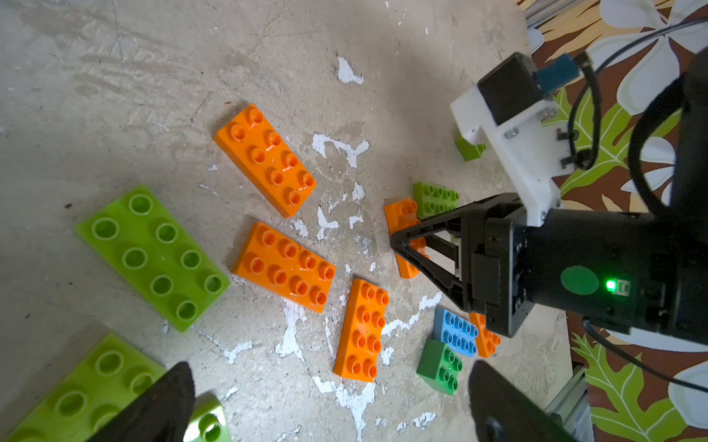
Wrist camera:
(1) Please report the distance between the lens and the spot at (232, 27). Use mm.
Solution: Around 173 mm.
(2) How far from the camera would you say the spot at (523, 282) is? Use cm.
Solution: Depth: 17.4 cm.
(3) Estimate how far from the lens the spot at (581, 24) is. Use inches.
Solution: Depth: 25.1 in.
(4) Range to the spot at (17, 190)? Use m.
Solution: I'd say 0.103 m.
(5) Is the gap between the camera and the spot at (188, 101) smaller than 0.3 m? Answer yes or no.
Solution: Yes.
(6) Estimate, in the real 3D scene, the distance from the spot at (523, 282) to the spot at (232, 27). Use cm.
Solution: Best guess: 23.3 cm.
